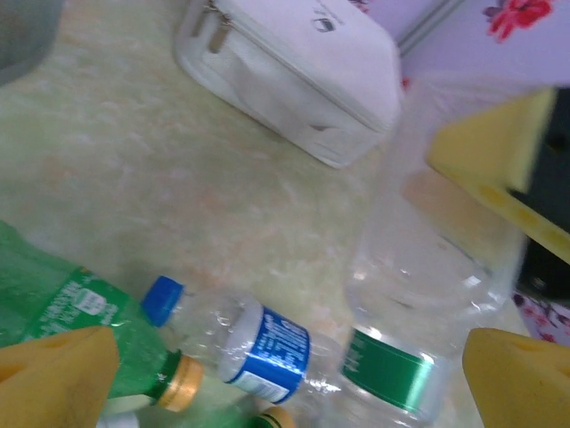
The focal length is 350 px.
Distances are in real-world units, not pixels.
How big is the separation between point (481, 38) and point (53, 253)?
2.439 ft

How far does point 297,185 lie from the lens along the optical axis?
39.2 centimetres

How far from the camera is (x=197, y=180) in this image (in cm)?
31.7

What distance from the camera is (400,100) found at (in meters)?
0.42

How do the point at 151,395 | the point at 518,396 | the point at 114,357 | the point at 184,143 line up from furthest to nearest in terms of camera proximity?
the point at 184,143
the point at 151,395
the point at 114,357
the point at 518,396

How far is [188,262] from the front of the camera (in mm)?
278

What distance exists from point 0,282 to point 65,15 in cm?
26.5

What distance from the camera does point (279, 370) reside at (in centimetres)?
22.4

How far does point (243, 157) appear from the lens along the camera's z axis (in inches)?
14.25

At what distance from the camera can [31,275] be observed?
0.17m

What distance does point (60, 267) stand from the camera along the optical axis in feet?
0.58

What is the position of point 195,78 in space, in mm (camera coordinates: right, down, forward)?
(-94, -142, 365)

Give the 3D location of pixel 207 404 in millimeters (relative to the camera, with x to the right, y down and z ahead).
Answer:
(-54, 133, 242)

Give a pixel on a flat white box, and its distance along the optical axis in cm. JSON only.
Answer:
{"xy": [294, 62], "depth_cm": 32.8}

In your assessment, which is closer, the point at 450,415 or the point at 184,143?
the point at 184,143

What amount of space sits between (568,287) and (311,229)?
245mm

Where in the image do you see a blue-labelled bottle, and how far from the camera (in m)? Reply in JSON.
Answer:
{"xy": [268, 342], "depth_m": 0.226}

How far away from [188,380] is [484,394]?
16.6cm

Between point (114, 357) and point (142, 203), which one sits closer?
point (114, 357)

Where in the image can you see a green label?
(392, 369)
